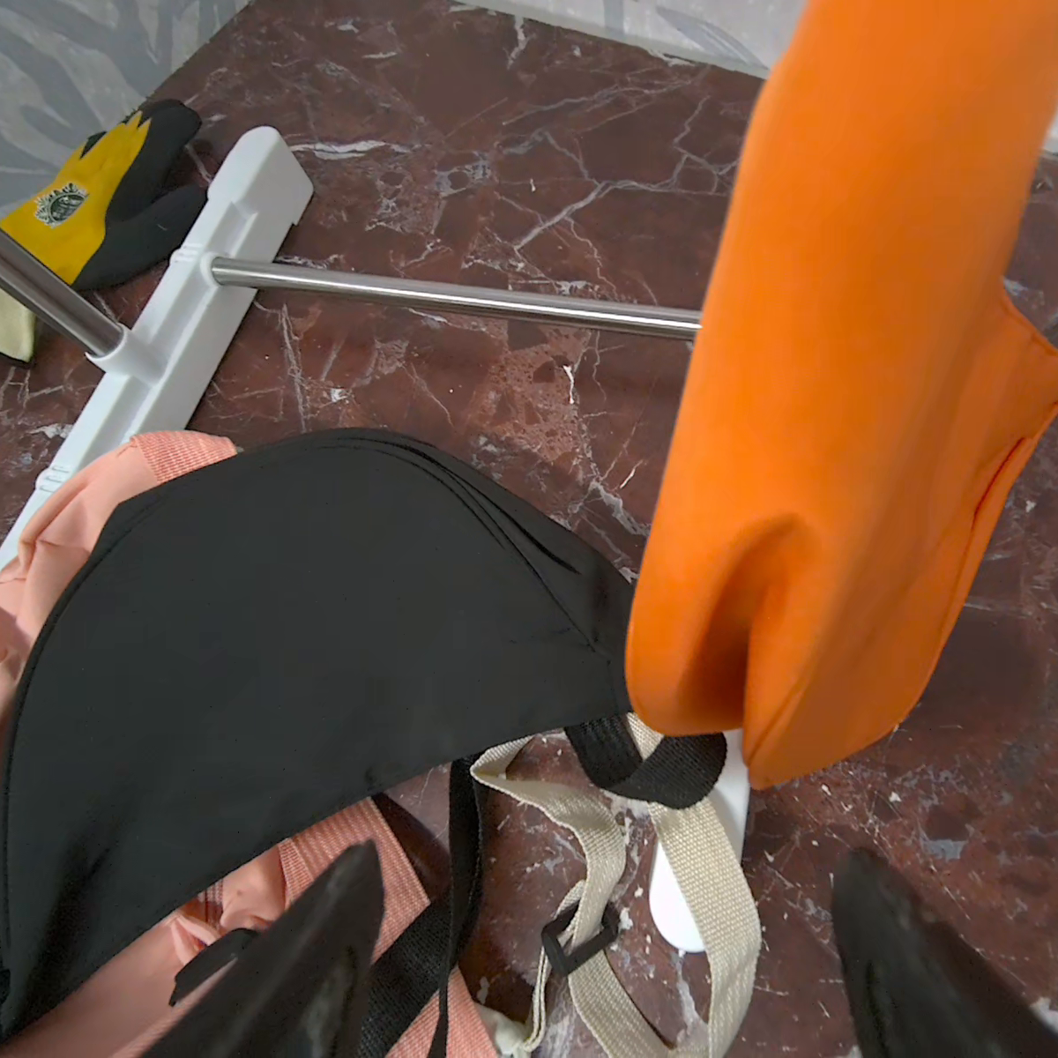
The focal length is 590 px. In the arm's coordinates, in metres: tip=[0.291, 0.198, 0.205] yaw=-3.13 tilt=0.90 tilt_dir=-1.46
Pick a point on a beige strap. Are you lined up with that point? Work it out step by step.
Beige strap: at (692, 869)
Going straight down, the gripper lands at: (655, 844)
Gap right in the image ≈ 0.013 m
Gap up in the image ≈ -0.007 m
Image right, in the arm's axes = (cos(yaw), sin(yaw)) = (cos(-3.13), sin(-3.13)) = (-1.000, -0.012)
Image up, in the arm's axes = (-sin(yaw), cos(yaw)) = (0.012, -1.000)
Move = gap right × image right + gap up × image up = 0.013 × (-1.000, -0.012) + (-0.007) × (0.012, -1.000) = (-0.013, 0.007) m
Goal = tip + move = (0.291, 0.198) + (-0.013, 0.007) = (0.278, 0.205) m
Length of the move = √((-0.013)² + 0.007²) = 0.015 m
Lined up (within 0.02 m)? 0.015 < 0.02, so yes
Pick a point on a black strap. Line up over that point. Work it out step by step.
Black strap: at (651, 765)
Going straight down, the gripper lands at: (655, 844)
Gap right in the image ≈ 0.000 m
Gap up in the image ≈ 0.024 m
Image right, in the arm's axes = (cos(yaw), sin(yaw)) = (cos(-3.13), sin(-3.13)) = (-1.000, -0.012)
Image up, in the arm's axes = (-sin(yaw), cos(yaw)) = (0.012, -1.000)
Move = gap right × image right + gap up × image up = 0.000 × (-1.000, -0.012) + 0.024 × (0.012, -1.000) = (0.000, -0.024) m
Goal = tip + move = (0.291, 0.198) + (0.000, -0.024) = (0.291, 0.174) m
Length of the move = √(0.000² + (-0.024)²) = 0.024 m
Already lined up (within 0.02 m)? 0.024 ≥ 0.02, so no
